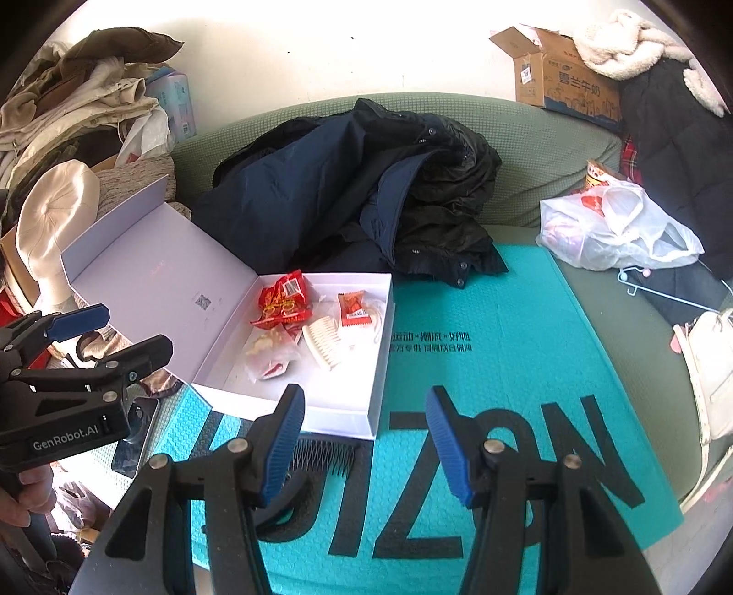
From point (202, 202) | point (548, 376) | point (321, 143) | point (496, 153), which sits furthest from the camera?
point (496, 153)

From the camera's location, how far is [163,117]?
0.446m

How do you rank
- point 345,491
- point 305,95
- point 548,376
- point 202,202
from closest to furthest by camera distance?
1. point 345,491
2. point 548,376
3. point 202,202
4. point 305,95

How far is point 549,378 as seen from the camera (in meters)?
0.309

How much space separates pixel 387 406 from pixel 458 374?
100 mm

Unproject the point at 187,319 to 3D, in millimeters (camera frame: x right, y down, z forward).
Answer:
(-238, 5, 326)

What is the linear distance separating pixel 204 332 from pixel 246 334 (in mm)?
86

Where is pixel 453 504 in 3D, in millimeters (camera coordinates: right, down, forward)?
(89, 187, 224)

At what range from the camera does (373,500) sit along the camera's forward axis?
23.8 centimetres

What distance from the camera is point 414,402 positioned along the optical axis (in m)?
0.318

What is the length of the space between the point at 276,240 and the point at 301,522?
37.2cm

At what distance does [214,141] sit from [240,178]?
32.0 cm

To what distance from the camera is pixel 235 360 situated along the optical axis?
15.20 inches

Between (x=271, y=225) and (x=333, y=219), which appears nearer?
(x=271, y=225)

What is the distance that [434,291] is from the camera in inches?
18.10

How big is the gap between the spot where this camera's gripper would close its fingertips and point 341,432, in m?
0.186

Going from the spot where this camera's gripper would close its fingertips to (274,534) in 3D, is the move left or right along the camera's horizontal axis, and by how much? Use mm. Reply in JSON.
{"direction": "left", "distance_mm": 92}

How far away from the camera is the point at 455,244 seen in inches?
18.05

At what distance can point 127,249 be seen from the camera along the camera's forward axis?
0.958 feet

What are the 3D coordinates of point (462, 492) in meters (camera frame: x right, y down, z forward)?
(0.029, 0.051, 0.067)

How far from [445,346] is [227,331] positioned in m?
0.308

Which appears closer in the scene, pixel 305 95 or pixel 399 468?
pixel 399 468

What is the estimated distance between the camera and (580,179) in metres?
0.524

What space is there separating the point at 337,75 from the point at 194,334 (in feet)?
2.377

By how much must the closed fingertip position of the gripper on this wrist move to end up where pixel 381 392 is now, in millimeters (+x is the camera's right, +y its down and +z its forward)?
(19, 53, 189)

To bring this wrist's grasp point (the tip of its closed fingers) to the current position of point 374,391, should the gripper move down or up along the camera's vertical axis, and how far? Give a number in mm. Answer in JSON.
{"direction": "down", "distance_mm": 42}

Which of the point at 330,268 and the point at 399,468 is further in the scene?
the point at 330,268
